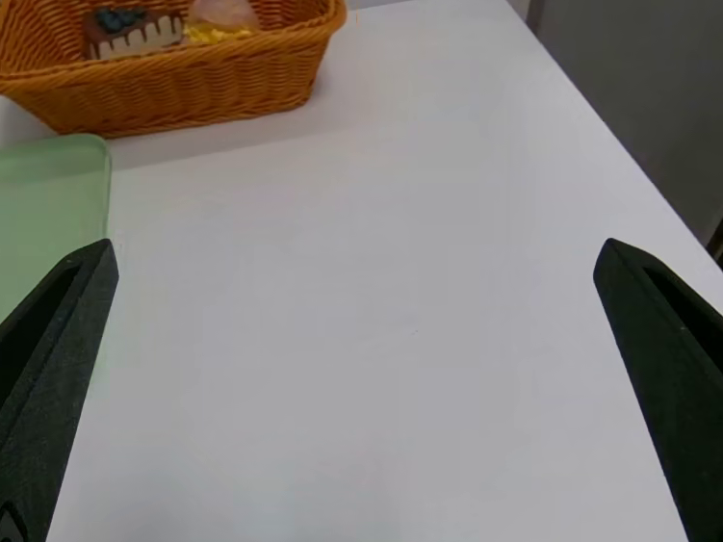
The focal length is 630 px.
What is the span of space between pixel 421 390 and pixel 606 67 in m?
0.595

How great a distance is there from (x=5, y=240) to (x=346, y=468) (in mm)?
310

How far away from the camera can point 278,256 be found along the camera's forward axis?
1.411 ft

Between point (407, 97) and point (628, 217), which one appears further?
point (407, 97)

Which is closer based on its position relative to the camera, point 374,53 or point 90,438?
point 90,438

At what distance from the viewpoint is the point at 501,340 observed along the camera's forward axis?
383 mm

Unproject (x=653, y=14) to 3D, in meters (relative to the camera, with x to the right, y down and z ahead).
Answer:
(0.329, -0.291, 0.749)

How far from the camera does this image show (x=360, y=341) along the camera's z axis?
0.383 metres

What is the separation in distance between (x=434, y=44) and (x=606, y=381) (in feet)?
1.219

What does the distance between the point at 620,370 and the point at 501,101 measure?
0.265 m

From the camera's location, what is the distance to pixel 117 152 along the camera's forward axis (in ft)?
1.681

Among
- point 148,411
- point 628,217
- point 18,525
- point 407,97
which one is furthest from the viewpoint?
point 407,97

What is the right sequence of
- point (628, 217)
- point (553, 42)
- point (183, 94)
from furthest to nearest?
point (553, 42) > point (183, 94) > point (628, 217)

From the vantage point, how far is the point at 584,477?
0.327 metres

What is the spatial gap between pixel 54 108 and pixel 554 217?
390 millimetres

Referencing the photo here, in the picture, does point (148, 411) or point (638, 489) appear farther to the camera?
point (148, 411)

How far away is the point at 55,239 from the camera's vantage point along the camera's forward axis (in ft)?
1.454

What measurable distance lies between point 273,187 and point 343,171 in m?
0.055

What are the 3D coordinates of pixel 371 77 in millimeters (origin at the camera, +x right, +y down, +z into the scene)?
(7, -174, 570)

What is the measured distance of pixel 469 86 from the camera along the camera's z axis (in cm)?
55.8

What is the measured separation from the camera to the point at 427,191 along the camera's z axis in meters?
0.469

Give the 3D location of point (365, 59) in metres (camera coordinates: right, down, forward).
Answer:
(0.002, -0.198, 0.592)

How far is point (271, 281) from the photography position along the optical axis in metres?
0.416
